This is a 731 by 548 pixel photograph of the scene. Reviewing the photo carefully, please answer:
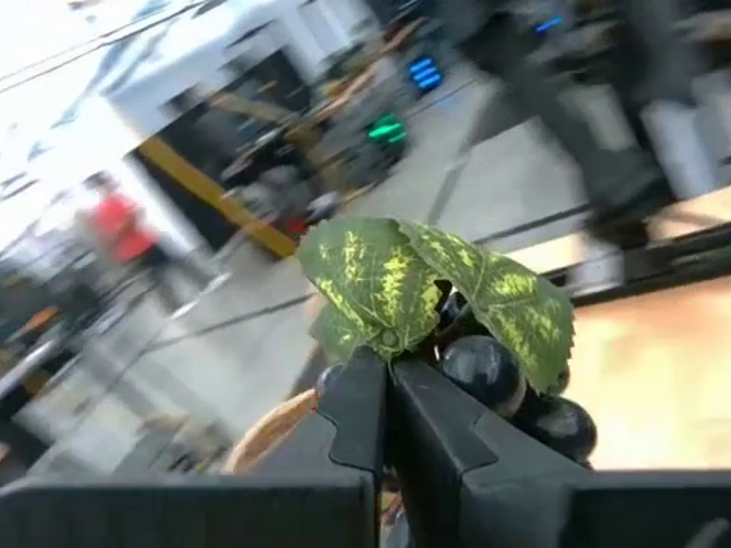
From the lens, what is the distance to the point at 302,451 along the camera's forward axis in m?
0.059

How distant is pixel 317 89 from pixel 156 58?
154.8 cm

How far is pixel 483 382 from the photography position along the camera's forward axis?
9.7cm

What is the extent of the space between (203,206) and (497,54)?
4.546 m

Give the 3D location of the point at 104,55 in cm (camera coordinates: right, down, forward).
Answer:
(-230.4, -192.8, 424.1)

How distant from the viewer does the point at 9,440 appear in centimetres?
255.3

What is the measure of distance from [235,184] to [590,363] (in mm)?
4578

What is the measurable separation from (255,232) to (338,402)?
4988 mm

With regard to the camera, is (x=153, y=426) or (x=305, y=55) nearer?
(x=153, y=426)

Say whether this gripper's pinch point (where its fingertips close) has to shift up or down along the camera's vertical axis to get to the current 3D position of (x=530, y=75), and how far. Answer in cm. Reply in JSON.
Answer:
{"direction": "up", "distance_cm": 24.7}

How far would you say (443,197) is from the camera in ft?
11.958

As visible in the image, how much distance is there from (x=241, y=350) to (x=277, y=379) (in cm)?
84.2

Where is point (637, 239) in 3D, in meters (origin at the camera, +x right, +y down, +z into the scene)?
(0.335, -0.042, 0.618)

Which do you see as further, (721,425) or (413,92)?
(413,92)

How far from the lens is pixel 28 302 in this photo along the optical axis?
9.969 feet

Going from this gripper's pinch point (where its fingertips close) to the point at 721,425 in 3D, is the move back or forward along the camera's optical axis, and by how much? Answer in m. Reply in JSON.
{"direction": "forward", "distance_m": 0.334}

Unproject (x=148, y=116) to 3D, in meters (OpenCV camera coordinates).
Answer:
(-1.999, -1.451, 4.454)

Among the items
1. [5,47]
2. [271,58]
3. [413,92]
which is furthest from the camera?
[413,92]

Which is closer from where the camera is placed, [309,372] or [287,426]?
[287,426]

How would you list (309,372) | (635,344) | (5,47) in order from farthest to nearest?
(5,47), (309,372), (635,344)

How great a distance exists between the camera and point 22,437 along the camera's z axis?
260.8cm

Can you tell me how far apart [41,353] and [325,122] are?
10.941ft

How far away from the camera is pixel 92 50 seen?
4.186 m

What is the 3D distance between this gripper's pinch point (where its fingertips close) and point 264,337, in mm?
3673

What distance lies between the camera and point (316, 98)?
16.441 feet

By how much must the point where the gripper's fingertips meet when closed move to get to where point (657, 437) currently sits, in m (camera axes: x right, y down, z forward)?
(0.268, 0.134, 0.358)

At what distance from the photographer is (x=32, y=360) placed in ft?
9.127
